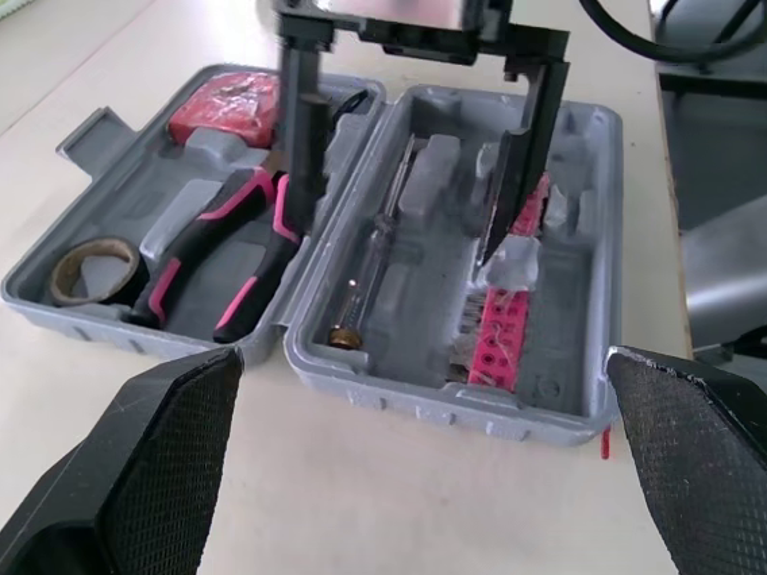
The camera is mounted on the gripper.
in the picture, is the tool case located at (146, 176) down or up relative to the tape roll?
up

Is the tape roll wider than 0.058m across?
Nope

Toward which side of the image, left or right, must the tape roll move to be horizontally centred?
right

